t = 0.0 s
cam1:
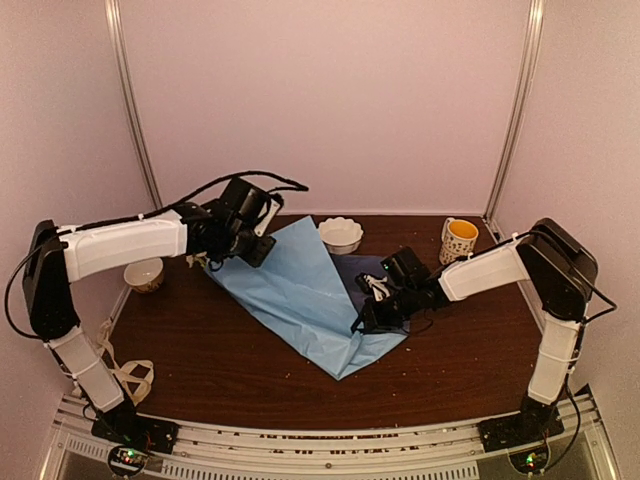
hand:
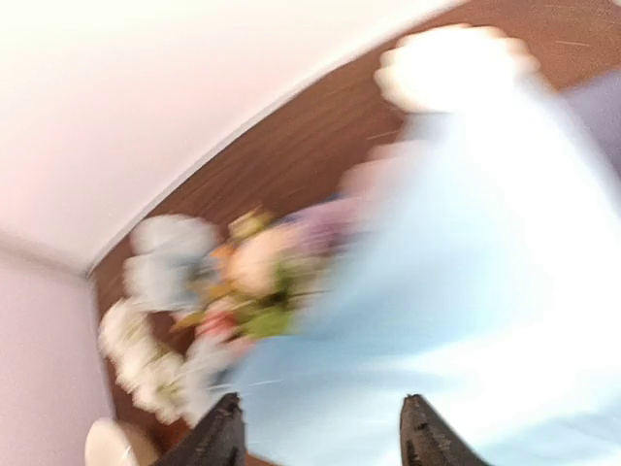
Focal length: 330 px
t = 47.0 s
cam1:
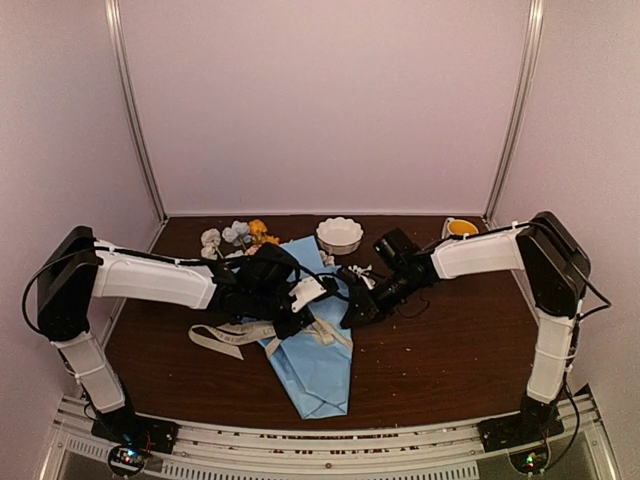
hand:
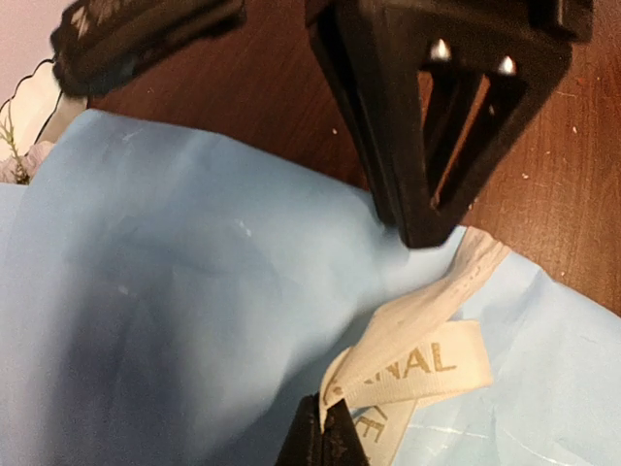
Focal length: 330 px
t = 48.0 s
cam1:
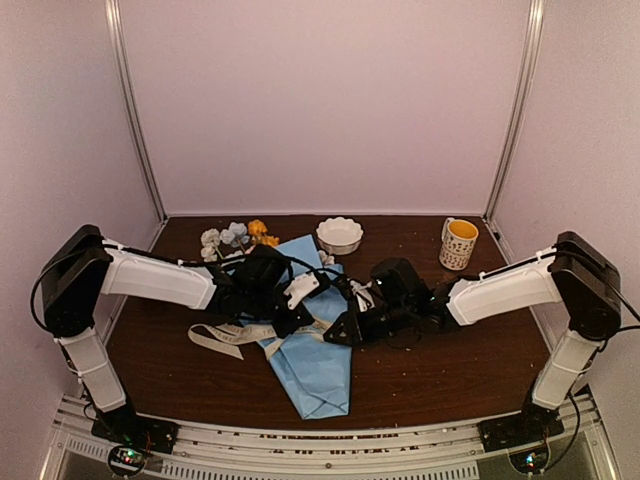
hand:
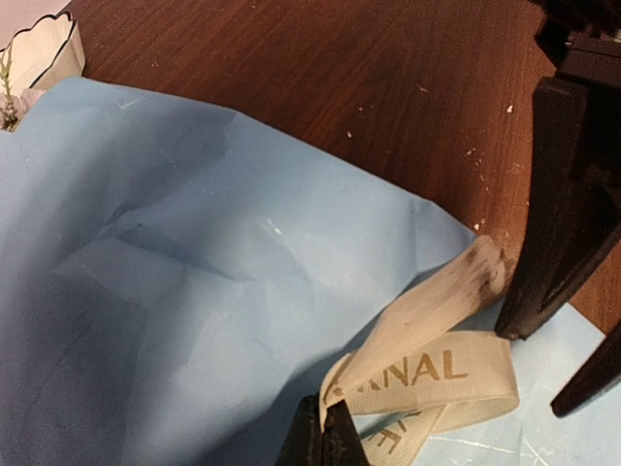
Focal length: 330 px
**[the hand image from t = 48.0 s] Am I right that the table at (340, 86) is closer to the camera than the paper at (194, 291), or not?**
no

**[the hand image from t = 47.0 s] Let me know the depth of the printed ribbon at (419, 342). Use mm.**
95

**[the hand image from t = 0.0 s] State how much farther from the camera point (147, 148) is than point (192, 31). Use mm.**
93

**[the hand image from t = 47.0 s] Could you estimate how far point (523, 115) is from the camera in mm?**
75

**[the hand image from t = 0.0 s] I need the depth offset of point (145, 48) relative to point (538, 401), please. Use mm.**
101

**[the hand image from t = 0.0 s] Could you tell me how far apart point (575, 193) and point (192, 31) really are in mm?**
428

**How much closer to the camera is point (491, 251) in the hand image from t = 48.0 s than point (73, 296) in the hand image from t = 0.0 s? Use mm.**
378

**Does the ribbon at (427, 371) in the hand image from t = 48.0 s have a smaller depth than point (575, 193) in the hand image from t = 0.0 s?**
yes

